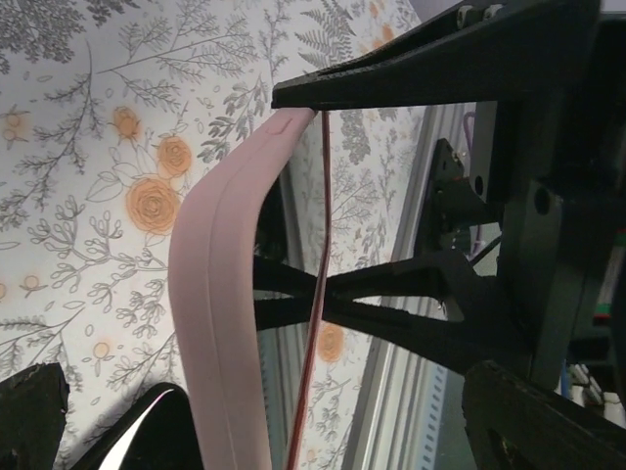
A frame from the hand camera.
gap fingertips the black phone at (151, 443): 0.187 m
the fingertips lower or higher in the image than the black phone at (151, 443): higher
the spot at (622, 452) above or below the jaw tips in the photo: below
